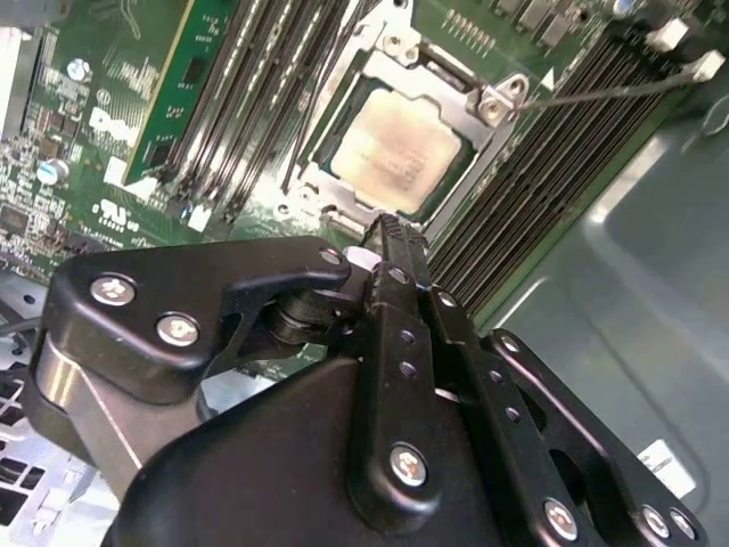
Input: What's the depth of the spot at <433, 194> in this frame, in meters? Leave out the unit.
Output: 0.195
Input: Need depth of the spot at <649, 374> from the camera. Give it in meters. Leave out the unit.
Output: 0.147
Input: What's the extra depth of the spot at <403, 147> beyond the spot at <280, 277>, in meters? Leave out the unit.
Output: 0.086
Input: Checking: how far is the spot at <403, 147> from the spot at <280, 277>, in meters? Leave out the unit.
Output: 0.105
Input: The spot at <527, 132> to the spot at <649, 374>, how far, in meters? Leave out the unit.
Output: 0.103
